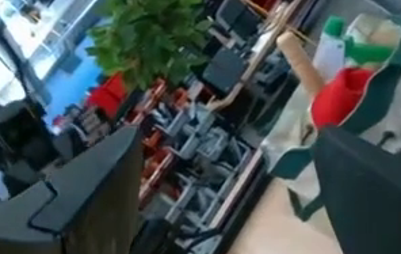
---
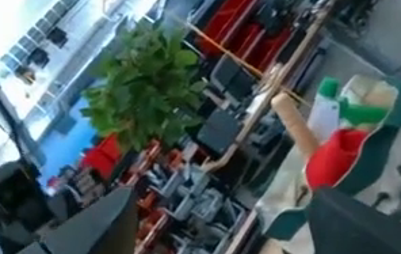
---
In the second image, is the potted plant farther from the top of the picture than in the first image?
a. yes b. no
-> a.
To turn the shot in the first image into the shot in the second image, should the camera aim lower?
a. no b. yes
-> a.
